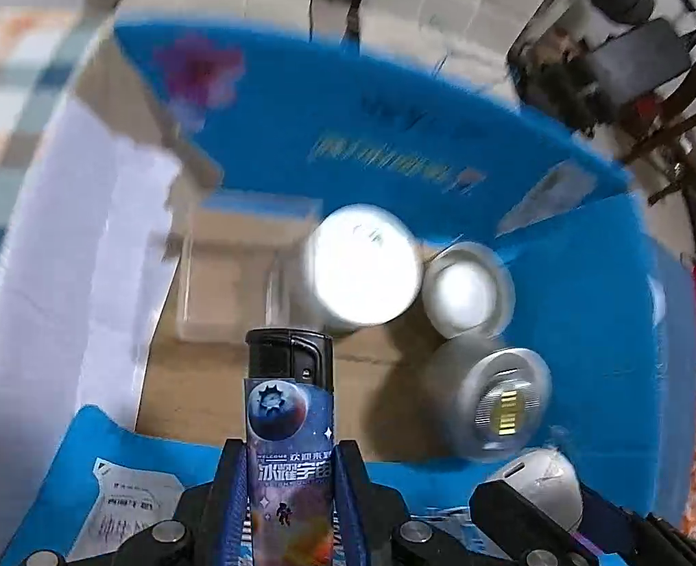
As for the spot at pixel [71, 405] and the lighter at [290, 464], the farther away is the spot at pixel [71, 405].
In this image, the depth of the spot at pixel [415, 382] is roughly 26.6 cm.
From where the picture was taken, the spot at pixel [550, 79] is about 139.1 cm away.
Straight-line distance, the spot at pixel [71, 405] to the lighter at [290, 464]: 13.4 cm.
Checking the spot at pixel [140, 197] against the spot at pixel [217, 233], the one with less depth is the spot at pixel [140, 197].
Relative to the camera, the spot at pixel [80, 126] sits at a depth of 14.7 cm.
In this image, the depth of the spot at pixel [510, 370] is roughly 21.6 cm.
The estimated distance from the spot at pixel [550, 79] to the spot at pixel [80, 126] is 172.2 cm.
